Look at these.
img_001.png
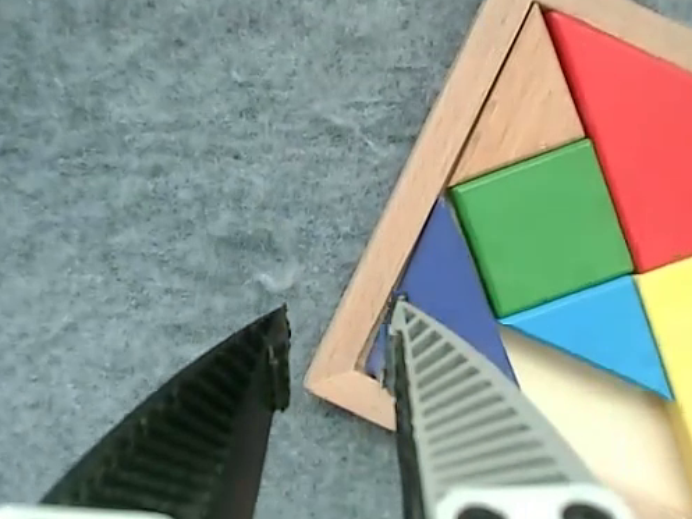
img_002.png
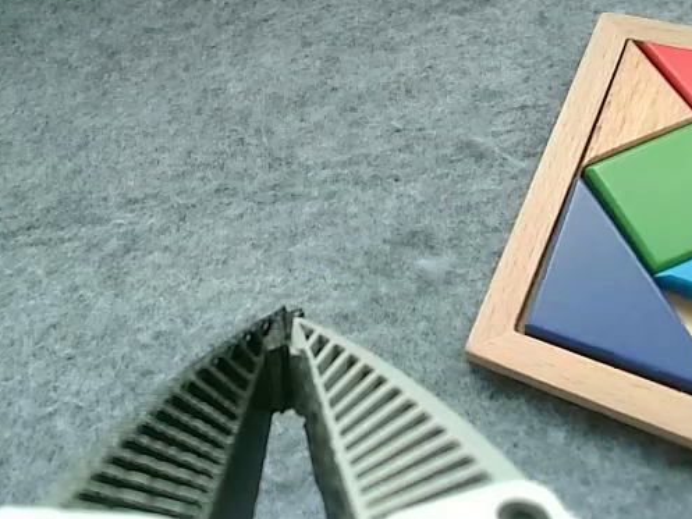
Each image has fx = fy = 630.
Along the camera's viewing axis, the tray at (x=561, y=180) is 0.180 m out.
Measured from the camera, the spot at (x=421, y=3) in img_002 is 0.230 m away.
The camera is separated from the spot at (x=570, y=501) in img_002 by 0.154 m.
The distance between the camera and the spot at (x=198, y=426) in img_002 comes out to 0.096 m.
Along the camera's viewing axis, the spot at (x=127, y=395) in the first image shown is 0.168 m out.
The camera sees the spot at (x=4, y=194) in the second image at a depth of 0.232 m.
